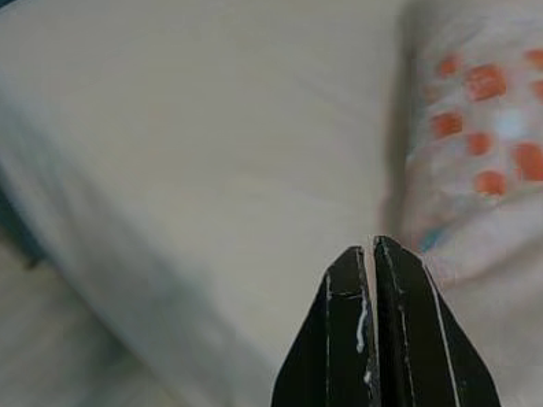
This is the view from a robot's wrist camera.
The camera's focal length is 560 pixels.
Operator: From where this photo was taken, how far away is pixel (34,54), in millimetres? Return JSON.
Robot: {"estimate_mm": 497}
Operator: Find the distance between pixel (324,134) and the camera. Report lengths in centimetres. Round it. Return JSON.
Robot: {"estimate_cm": 48}
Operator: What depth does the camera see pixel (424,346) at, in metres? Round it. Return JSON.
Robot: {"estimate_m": 0.08}
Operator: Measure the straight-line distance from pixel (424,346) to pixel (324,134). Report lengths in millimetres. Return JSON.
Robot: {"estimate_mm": 409}
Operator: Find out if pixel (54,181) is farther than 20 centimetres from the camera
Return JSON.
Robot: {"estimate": true}
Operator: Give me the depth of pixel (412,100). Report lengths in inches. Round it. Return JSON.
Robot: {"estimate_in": 19}
